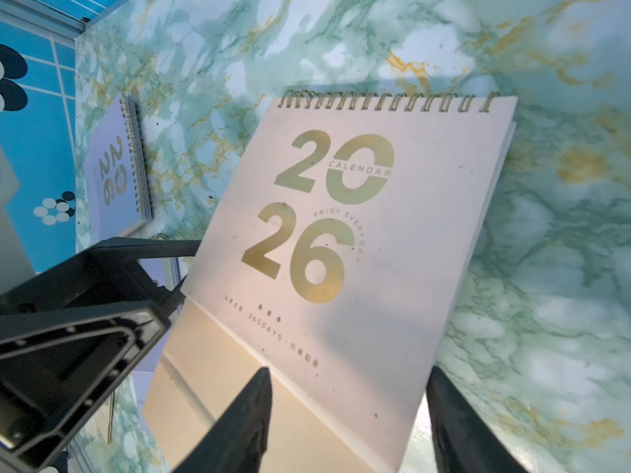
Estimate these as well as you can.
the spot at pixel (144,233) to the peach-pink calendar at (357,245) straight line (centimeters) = 32
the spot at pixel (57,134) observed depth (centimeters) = 53
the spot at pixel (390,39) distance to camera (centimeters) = 14
